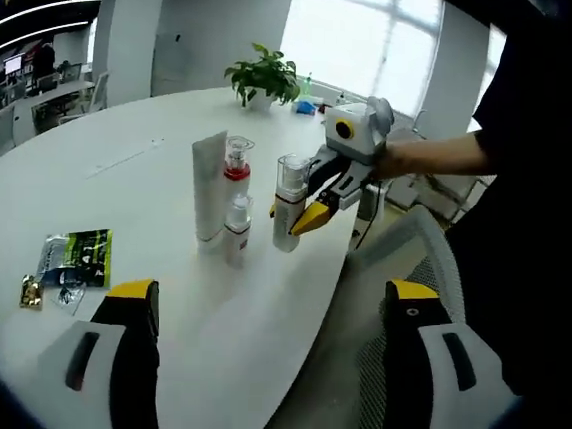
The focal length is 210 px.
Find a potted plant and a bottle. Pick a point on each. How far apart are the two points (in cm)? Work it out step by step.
Potted plant: pixel (262, 81), depth ≈ 93.1 cm
Bottle: pixel (291, 191), depth ≈ 21.7 cm
Difference in the image plane ≈ 52.6 cm
Depth difference = 93.1 − 21.7 = 71.4 cm
Distance = √(difference in the image plane² + depth difference²) = √(52.6² + 71.4²) = 88.7 cm
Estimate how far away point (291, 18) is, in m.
1.955
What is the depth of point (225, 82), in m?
2.640
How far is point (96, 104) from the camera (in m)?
1.313
